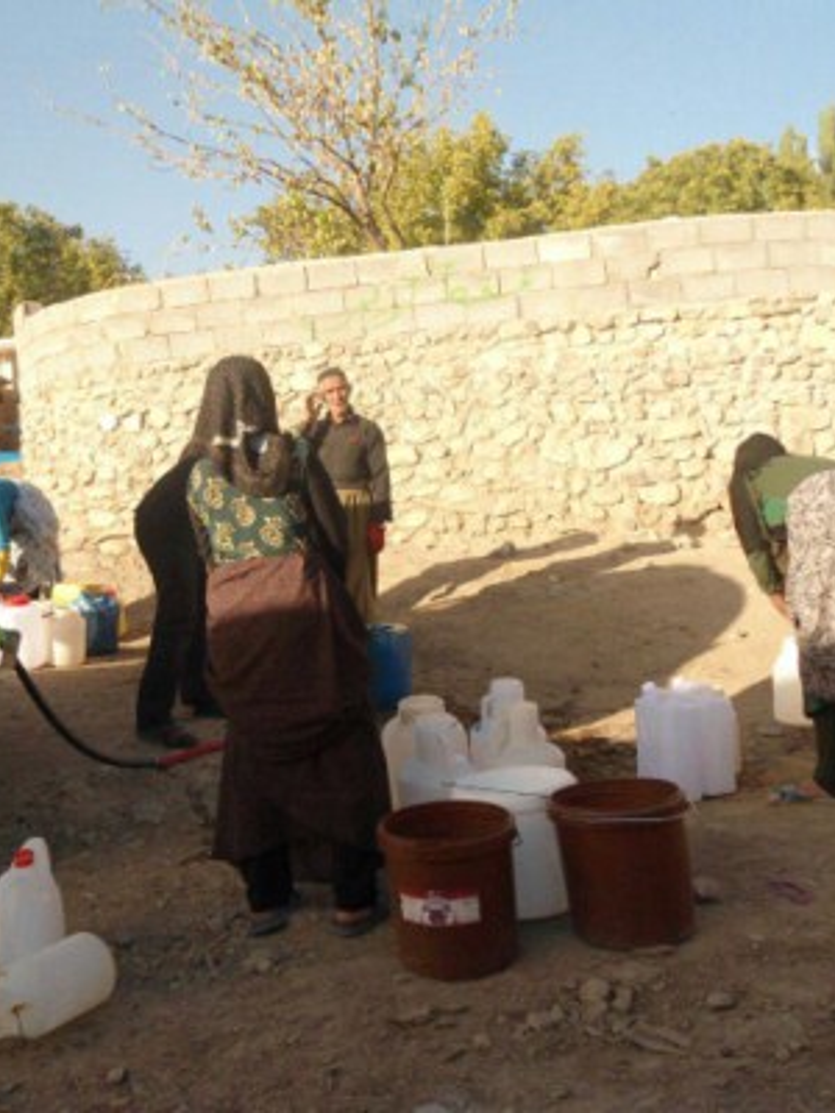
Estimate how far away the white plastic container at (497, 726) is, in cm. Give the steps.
Endpoints: (513, 676), (474, 764)
Physical span: about 34.6 cm
Span in pixels = sqrt((513 - 474)^2 + (764 - 676)^2) = 96 px
Focal length: about 1260 px
Distance = focal length * physical span / span in pixels = 1260 * 34.6 / 96 = 454.1 cm
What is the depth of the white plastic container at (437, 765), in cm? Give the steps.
Endpoints: (443, 711), (416, 804)
Physical span: about 30.3 cm
Span in pixels = sqrt((443 - 416)^2 + (804 - 711)^2) = 97 px
Distance = focal length * physical span / span in pixels = 1260 * 30.3 / 97 = 393.6 cm
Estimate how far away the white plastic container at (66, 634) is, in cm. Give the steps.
Endpoints: (67, 607), (69, 669)
Physical span: about 34.8 cm
Span in pixels = sqrt((69 - 67)^2 + (669 - 607)^2) = 62 px
Distance = focal length * physical span / span in pixels = 1260 * 34.8 / 62 = 707.2 cm
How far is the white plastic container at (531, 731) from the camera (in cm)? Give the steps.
Endpoints: (490, 760), (565, 760)
Physical span: about 25.4 cm
Span in pixels = 565 - 490 = 75 px
Distance = focal length * physical span / span in pixels = 1260 * 25.4 / 75 = 426.7 cm
